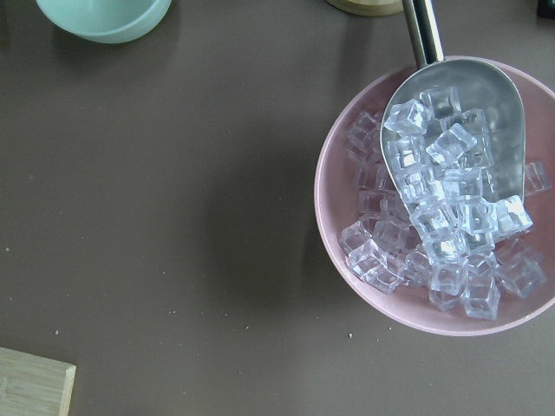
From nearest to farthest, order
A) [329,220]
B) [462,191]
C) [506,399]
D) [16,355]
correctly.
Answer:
[462,191] → [329,220] → [506,399] → [16,355]

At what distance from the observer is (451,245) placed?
292 millimetres

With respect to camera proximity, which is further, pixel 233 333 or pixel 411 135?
pixel 233 333

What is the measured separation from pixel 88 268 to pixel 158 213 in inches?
3.51

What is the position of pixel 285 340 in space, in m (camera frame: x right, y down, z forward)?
(0.007, 0.127, 0.382)

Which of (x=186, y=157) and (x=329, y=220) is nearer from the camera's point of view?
(x=329, y=220)

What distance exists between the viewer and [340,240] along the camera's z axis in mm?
333

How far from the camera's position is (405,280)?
324mm

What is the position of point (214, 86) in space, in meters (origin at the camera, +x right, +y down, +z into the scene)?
(-0.064, -0.121, 0.403)

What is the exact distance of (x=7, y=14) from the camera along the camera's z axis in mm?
426

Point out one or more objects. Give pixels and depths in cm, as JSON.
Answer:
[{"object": "scoop", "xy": [468, 81], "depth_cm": 28.1}]

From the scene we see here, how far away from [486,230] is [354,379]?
188 mm

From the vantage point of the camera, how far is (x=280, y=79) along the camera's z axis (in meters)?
0.40

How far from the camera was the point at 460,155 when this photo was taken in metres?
0.28

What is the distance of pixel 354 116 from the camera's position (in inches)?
12.20

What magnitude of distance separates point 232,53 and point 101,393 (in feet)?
1.18

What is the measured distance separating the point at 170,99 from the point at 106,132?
74mm

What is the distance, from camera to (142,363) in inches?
15.40
